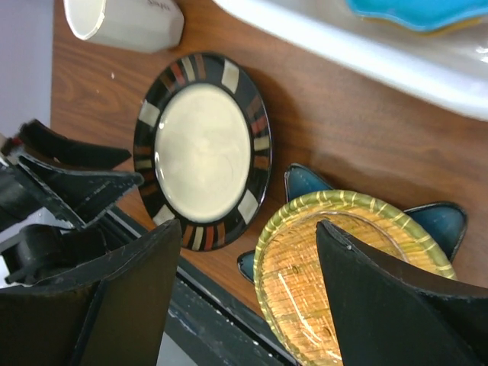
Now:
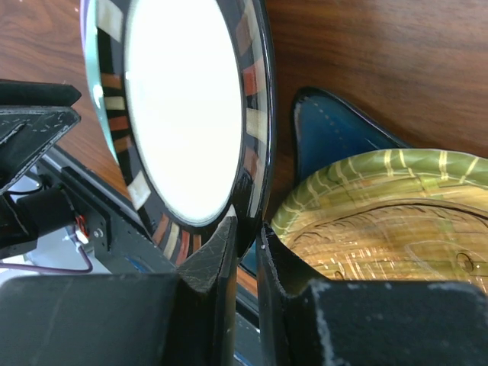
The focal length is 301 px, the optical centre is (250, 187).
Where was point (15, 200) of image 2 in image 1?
[62, 234]
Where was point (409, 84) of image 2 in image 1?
[349, 163]
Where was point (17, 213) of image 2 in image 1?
[64, 243]
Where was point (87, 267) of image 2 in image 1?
hidden
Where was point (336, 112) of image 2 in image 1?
[308, 176]
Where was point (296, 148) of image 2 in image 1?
[286, 195]
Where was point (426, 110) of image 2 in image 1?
[358, 178]
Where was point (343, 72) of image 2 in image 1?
[314, 154]
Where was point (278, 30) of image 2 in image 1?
[277, 129]
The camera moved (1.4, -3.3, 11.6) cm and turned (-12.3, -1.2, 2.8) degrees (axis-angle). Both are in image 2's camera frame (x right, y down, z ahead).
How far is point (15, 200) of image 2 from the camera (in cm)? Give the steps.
Match in image 1: (62, 234)
Lens distortion: small
With the camera's turn undone = (62, 234) rotated by (12.3, 1.2, -2.8) degrees = (74, 178)
Disparity in x = 74 - 15 = 59 px
Pixels from centre = 74 - 250 = -176 px
Depth = (focal length * move right - pixels from centre * move ahead) / disparity = (301 * 1.4 - (-176) * 11.6) / 59 = (421.4 - (-2041.6)) / 59 = 2463 / 59 = 41.7 cm
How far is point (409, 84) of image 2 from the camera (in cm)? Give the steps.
Match in image 1: (349, 163)
Lens distortion: small
With the camera's turn undone = (349, 163) rotated by (12.3, 1.2, -2.8) degrees = (358, 90)
Disparity in x = 358 - 409 = -51 px
Pixels from centre = 358 - 250 = 108 px
Depth = (focal length * move right - pixels from centre * move ahead) / disparity = (301 * 1.4 - 108 * 11.6) / (-51) = (421.4 - 1252.8) / (-51) = -831.4 / (-51) = 16.3 cm
